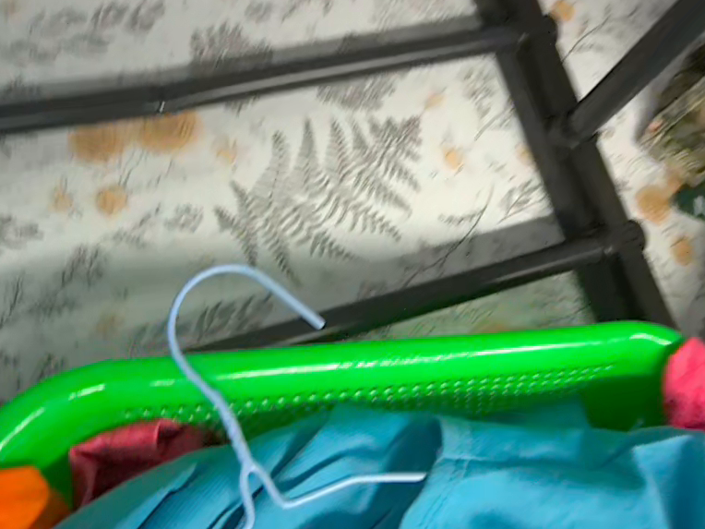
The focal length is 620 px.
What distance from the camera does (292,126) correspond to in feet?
1.37

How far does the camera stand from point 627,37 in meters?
0.50

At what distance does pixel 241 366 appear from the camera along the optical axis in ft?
0.90

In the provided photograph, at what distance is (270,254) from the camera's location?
1.281 ft

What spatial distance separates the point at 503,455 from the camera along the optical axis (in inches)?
11.29

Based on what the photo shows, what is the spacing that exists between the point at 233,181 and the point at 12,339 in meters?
0.15

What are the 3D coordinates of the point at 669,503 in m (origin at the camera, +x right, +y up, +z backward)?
(0.148, -0.103, -0.283)

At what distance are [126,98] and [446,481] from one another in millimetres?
270

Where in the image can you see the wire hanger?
(232, 425)

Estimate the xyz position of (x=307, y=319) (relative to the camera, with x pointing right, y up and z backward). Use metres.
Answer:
(-0.023, -0.028, -0.348)

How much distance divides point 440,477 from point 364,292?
0.14 meters

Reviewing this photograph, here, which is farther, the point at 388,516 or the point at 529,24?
the point at 529,24

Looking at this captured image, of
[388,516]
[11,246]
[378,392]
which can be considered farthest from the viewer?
[11,246]

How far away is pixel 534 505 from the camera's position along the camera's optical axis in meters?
0.28

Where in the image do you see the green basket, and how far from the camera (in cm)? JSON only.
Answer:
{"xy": [404, 366], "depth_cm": 29.0}

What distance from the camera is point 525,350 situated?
0.991 feet

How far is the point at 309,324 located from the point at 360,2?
9.49 inches

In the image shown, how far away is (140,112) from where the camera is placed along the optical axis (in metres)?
0.38

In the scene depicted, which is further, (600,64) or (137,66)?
(600,64)
